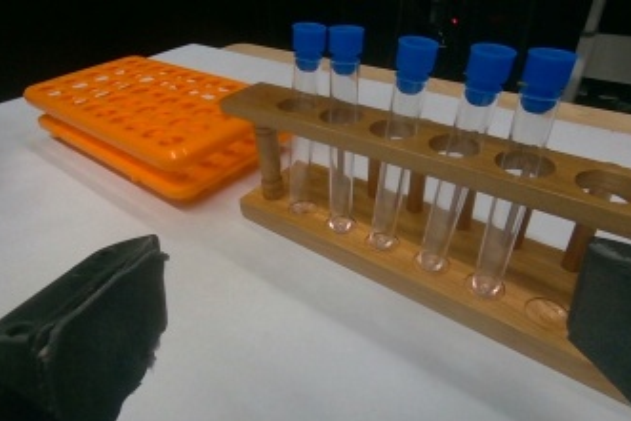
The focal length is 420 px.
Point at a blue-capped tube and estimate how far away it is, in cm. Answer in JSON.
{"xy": [490, 61], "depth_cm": 14.9}
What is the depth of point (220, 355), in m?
0.203
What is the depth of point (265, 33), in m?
1.612
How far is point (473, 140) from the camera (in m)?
0.171
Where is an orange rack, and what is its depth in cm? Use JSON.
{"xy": [132, 109], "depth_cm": 33.6}
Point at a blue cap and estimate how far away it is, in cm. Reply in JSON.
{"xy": [418, 48], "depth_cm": 16.2}
